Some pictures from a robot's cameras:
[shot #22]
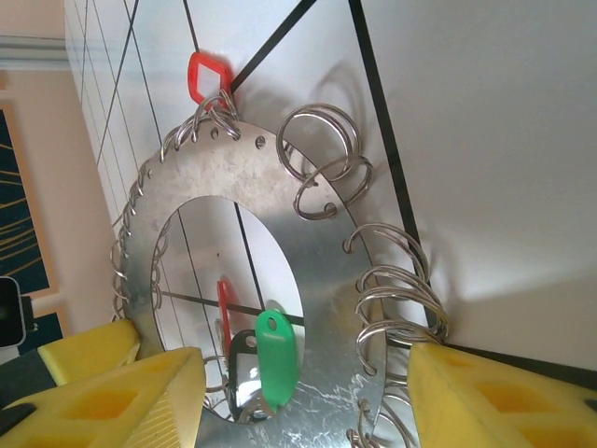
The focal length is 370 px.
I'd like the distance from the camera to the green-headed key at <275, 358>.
Somewhere near 15.6 cm.
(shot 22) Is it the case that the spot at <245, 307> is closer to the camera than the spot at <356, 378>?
no
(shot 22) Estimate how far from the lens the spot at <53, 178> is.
About 62.9 cm from the camera.
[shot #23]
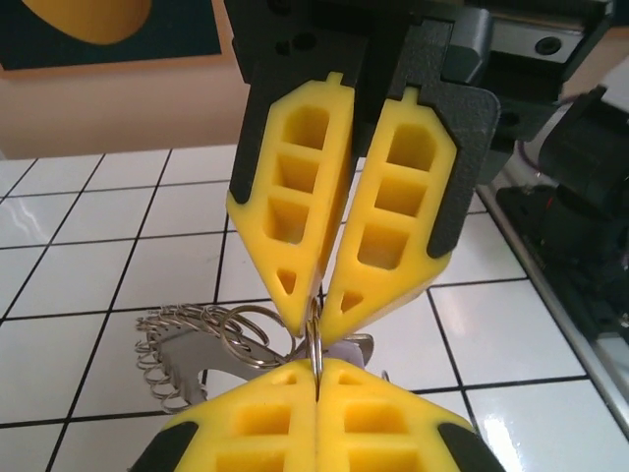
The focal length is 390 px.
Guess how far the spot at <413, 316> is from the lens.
Estimated at 34.4 cm.
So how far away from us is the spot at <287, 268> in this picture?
Maybe 9.6 cm.
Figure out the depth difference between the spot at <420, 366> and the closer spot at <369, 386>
By about 23.3 cm.
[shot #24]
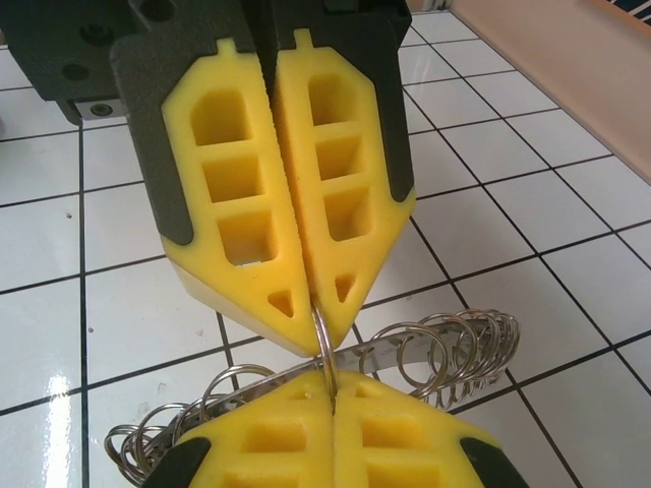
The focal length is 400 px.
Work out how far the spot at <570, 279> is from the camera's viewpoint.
Its depth is about 37.1 cm.
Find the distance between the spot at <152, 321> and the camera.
Roughly 31.2 cm.
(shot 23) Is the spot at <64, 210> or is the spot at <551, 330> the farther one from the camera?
That's the spot at <64, 210>.
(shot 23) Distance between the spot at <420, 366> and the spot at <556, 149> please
About 20.8 cm, straight-line.
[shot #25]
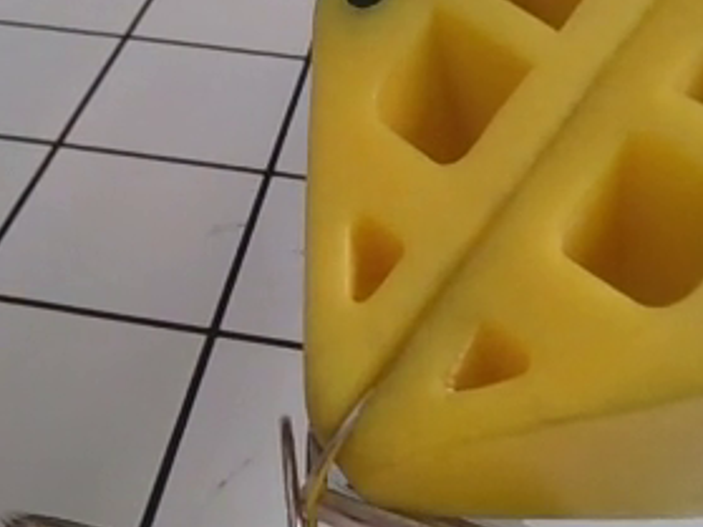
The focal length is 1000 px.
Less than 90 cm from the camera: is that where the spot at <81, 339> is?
yes
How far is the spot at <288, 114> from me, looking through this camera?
Its depth is about 48.3 cm.
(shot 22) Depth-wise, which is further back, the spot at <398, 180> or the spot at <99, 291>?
The spot at <99, 291> is further.
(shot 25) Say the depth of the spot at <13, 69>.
Roughly 49.8 cm.
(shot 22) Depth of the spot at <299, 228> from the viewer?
Looks like 11.4 cm.
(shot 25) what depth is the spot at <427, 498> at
That's 8.2 cm.
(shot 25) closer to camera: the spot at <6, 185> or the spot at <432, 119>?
Pretty sure it's the spot at <432, 119>.
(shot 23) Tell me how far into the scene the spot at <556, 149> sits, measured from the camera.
Its depth is about 31.5 cm.
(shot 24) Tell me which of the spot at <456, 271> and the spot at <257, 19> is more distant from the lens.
The spot at <456, 271> is the farther one.
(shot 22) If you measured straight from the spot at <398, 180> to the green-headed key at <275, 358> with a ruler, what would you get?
roughly 10.0 cm
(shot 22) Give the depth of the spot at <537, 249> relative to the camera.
6.8 cm.
